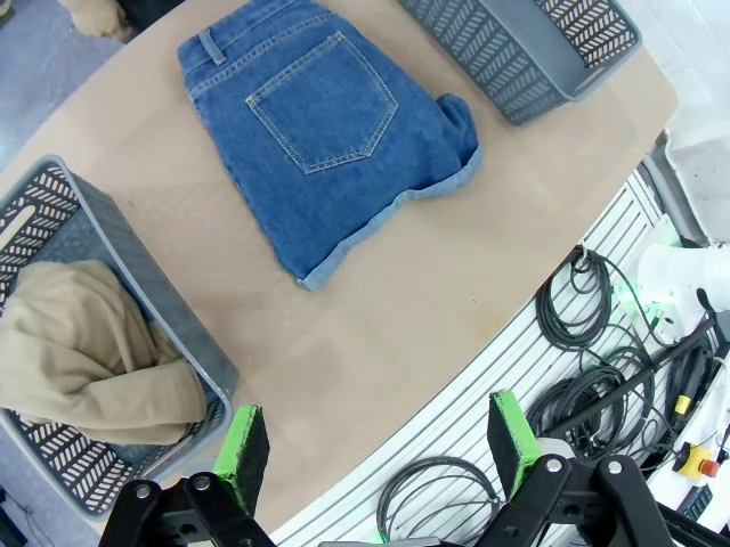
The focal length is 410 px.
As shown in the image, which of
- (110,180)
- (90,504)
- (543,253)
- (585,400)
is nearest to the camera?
(90,504)

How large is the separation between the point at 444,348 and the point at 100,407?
372 millimetres

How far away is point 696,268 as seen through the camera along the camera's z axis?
1.809ft

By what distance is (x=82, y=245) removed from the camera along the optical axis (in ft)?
1.332

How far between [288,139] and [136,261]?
199 mm

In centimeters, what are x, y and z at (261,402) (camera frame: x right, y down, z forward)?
(-11.6, 14.7, 44.6)

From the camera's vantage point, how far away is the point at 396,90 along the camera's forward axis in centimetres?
40.7

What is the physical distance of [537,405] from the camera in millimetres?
649

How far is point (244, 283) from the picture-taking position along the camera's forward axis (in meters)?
0.444

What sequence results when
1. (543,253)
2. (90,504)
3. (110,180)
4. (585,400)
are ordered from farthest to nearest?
(585,400)
(543,253)
(110,180)
(90,504)

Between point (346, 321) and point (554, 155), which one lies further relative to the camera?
point (554, 155)

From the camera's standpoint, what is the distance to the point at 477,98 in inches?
19.23

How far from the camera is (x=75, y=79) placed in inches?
46.04

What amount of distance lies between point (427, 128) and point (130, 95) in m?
0.360

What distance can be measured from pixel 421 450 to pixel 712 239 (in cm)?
191.8

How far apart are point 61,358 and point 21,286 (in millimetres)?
131

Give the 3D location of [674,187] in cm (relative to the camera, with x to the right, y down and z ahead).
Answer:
(148.3, -41.3, 153.9)

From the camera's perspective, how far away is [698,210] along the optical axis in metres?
1.500

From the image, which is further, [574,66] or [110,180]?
[574,66]

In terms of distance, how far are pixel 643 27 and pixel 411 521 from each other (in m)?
1.888

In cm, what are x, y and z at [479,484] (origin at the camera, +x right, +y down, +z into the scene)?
(20.2, 36.9, 63.7)

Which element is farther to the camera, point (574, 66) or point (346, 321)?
point (574, 66)

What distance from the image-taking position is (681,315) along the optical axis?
23.86 inches
